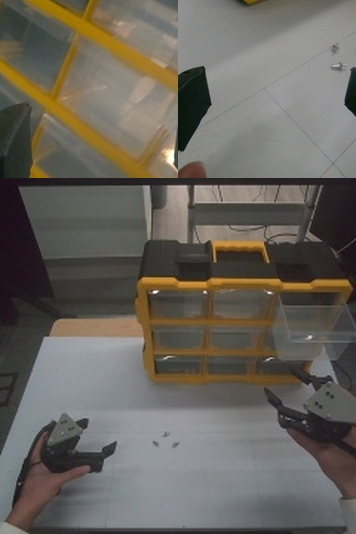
The camera sees pixel 112,54 at a depth of 263 mm.
The distance from the camera to pixel 167,158 comes out to 253 mm.
The depth of pixel 108,48 is 262 mm.
Pixel 82,73 appears at a camera distance of 287 mm.
Pixel 28,52 and pixel 117,118 are 131 mm apart.
The direct distance between pixel 167,158 and pixel 82,73 works out to 118 mm.
